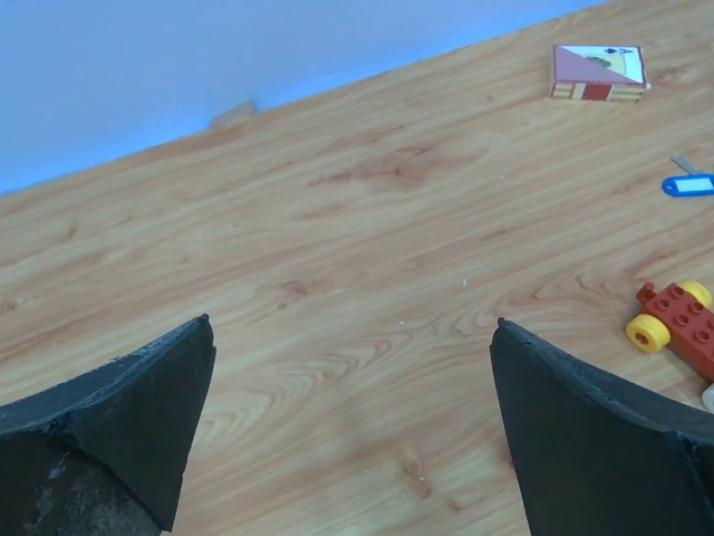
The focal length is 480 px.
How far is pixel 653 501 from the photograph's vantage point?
0.222ft

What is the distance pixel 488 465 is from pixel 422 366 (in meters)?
0.08

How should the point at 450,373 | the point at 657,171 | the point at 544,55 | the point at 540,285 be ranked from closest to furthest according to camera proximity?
the point at 450,373 → the point at 540,285 → the point at 657,171 → the point at 544,55

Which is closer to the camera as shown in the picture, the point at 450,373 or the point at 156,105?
the point at 450,373

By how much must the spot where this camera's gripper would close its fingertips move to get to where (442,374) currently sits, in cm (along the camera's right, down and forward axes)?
(6.7, 6.3, 22.0)

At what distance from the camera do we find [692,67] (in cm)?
52.2

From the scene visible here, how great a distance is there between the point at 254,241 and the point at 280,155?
0.11 metres

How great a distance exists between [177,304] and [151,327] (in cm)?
3.0

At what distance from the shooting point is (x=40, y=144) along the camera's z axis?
51.1cm

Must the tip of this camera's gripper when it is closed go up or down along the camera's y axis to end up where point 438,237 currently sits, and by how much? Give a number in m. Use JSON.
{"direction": "up", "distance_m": 0.046}

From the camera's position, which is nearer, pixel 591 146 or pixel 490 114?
pixel 591 146

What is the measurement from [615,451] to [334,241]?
378 mm

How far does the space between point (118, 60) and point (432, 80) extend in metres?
0.33

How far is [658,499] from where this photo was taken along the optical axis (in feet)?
0.22

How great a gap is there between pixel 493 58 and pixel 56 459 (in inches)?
23.62

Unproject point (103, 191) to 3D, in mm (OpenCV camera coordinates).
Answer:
(-271, -82, 513)

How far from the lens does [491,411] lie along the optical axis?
1.150 feet

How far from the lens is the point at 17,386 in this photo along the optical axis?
401 mm

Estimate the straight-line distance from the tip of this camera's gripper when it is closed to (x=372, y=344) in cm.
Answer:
24.3

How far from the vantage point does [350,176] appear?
0.49 meters

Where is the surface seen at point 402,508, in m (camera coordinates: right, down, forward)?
(0.030, 0.162, 0.322)

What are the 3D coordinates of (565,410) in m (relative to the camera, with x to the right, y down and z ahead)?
(0.042, 0.029, 0.096)

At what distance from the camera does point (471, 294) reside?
40.3cm

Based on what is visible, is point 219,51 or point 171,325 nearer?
point 171,325

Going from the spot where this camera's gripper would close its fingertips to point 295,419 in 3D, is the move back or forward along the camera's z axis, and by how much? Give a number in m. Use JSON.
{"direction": "forward", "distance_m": 0.213}

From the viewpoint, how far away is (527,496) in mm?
115

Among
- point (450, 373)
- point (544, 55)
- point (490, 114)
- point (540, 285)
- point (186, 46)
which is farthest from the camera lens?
point (544, 55)
